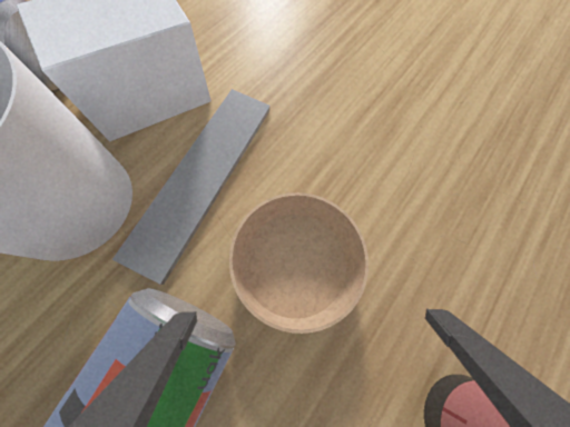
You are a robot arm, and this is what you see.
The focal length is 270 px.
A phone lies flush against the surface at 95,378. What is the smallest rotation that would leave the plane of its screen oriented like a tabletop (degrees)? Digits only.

30

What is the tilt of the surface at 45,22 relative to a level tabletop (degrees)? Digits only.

0

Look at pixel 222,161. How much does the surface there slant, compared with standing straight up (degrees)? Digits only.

90

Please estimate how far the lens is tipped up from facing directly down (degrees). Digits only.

19

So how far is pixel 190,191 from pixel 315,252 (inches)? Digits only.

3.4

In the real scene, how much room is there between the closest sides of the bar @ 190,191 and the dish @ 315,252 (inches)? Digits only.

1.2

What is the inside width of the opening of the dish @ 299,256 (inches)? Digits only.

2.8

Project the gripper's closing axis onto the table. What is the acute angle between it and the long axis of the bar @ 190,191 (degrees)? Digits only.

64

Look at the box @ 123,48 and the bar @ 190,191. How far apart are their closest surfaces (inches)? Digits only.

0.4

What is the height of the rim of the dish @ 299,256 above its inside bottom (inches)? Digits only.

0.9

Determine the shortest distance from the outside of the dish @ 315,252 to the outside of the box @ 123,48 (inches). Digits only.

3.8

